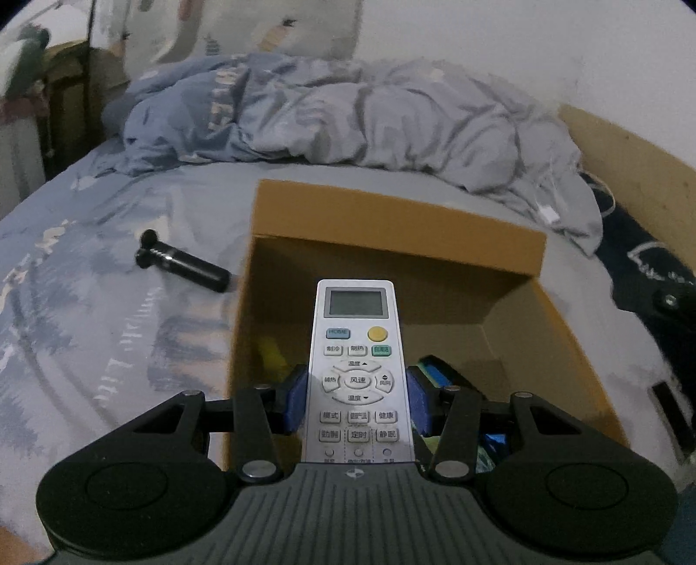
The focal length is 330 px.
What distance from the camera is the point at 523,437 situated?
65 mm

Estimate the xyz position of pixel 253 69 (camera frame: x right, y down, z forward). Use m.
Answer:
(-0.303, -0.666, 0.736)

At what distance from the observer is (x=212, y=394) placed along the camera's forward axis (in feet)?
0.861

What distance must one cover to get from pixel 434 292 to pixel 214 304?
0.245m

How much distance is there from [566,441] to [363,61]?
1.282 metres

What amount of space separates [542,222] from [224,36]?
1288 mm

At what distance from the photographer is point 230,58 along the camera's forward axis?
32.84 inches

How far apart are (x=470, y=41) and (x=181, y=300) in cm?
134.9

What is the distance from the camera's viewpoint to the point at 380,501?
0.050 m

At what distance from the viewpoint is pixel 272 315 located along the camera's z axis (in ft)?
1.060

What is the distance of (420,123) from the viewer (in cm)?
77.5

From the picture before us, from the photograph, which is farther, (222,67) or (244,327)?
(222,67)

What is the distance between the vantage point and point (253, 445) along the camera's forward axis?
70 millimetres

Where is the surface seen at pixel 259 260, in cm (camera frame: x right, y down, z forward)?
(-8.5, -3.3, 27.4)

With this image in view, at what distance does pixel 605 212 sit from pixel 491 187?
376 mm

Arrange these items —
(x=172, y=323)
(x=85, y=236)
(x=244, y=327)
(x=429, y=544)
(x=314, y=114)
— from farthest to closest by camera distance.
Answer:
1. (x=314, y=114)
2. (x=85, y=236)
3. (x=172, y=323)
4. (x=244, y=327)
5. (x=429, y=544)

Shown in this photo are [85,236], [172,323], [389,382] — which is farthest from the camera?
[85,236]

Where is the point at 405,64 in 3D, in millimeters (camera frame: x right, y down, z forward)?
(164, -801, 896)

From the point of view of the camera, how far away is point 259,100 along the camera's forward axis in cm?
71.6

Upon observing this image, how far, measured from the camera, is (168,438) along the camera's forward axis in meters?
0.061

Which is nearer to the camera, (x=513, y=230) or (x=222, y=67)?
(x=513, y=230)

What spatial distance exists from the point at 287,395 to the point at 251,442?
3.6 centimetres

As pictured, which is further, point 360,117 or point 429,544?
point 360,117
